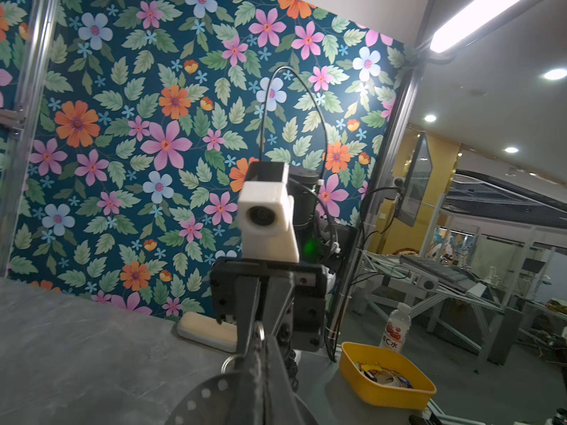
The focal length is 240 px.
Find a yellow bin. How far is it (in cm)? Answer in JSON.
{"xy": [379, 394], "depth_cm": 58.2}
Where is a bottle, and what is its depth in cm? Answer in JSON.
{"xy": [395, 332], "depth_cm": 79.7}
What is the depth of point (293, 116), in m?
0.70
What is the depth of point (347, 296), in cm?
74.7
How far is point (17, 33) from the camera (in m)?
0.58
